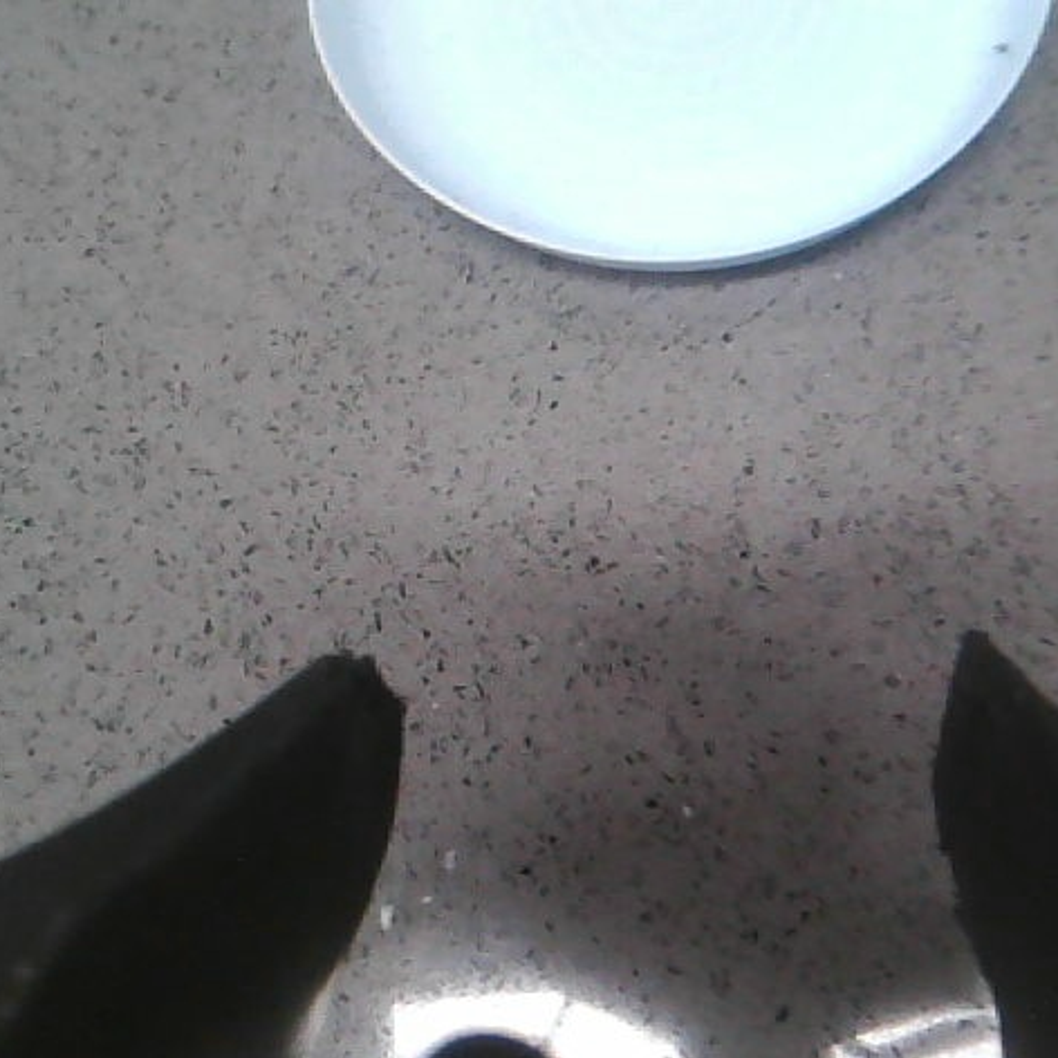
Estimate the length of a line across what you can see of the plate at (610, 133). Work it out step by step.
Physical size ~ 14.1 cm
Edge pixels: (366, 134), (973, 134)
Apparent size = 973 - 366 = 607 px
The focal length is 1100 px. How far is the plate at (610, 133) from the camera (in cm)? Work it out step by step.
Depth = focal length * physical size / apparent size = 1100 * 14.1 / 607 = 25.6 cm
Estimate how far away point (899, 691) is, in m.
0.228
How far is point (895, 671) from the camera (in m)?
0.229
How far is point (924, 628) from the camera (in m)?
0.231
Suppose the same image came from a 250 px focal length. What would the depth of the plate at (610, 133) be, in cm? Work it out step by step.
Depth = focal length * physical size / apparent size = 250 * 14.1 / 607 = 5.8 cm
